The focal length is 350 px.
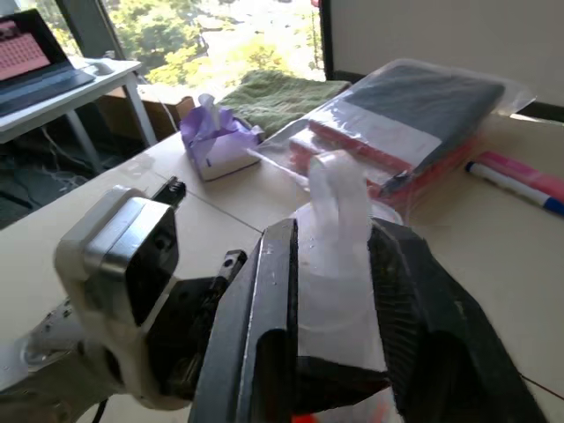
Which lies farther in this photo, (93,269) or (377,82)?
(377,82)

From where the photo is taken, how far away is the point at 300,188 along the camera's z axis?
426 millimetres

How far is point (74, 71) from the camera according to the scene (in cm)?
109.2

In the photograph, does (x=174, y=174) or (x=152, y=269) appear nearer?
(x=152, y=269)

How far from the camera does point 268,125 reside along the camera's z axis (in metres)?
0.52

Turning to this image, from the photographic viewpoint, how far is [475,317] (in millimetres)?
63

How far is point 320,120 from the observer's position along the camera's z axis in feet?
1.37

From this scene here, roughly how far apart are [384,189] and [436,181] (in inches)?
2.95

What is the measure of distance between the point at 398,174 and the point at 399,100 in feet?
0.41

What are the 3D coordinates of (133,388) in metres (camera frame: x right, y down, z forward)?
(-0.060, 0.075, 0.148)

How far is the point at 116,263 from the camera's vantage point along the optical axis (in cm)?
11.4

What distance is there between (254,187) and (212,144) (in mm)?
75

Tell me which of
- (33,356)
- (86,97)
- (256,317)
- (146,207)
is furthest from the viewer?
(86,97)

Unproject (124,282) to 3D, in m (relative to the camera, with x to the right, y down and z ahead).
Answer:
(-0.050, 0.024, 0.117)

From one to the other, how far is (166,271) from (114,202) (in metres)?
0.04

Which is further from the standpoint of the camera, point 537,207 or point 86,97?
point 86,97

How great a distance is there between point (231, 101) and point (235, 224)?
295mm

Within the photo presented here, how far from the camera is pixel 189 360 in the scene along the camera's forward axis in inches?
5.62

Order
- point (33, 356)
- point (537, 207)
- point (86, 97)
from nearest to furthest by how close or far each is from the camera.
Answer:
1. point (33, 356)
2. point (537, 207)
3. point (86, 97)

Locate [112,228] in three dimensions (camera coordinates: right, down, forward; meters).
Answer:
(-0.057, 0.007, 0.124)

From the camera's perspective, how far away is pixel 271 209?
407 millimetres

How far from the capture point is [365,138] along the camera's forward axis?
37.5 cm

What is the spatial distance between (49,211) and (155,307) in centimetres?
45.6
